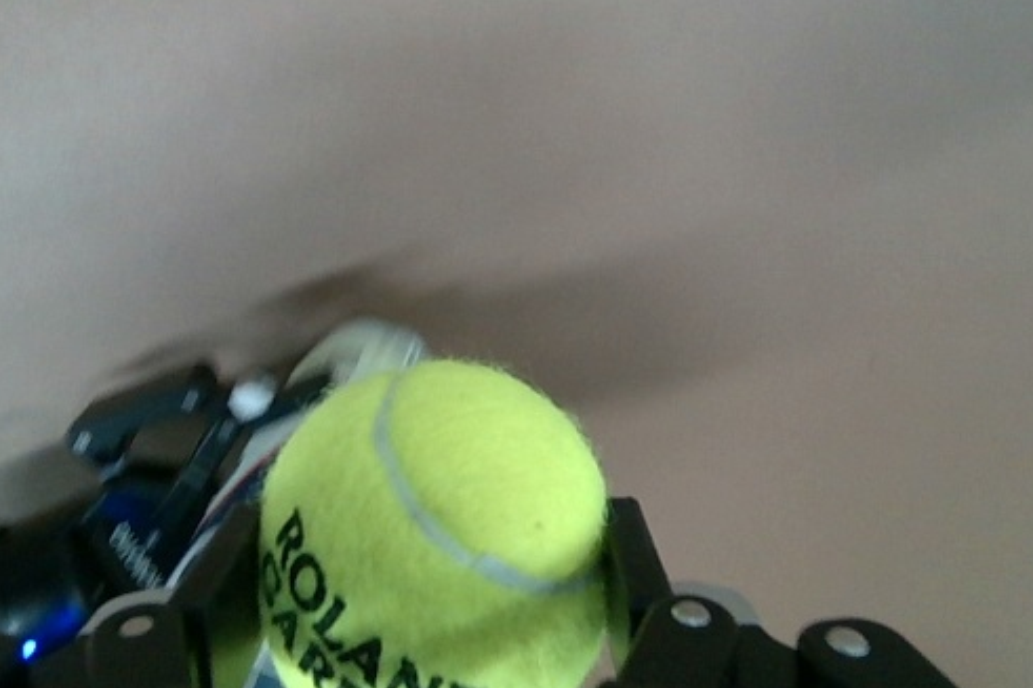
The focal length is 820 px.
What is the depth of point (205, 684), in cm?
11.5
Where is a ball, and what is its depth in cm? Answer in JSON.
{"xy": [438, 550], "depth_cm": 12.5}
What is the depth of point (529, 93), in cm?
36.5
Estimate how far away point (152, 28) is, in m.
0.369
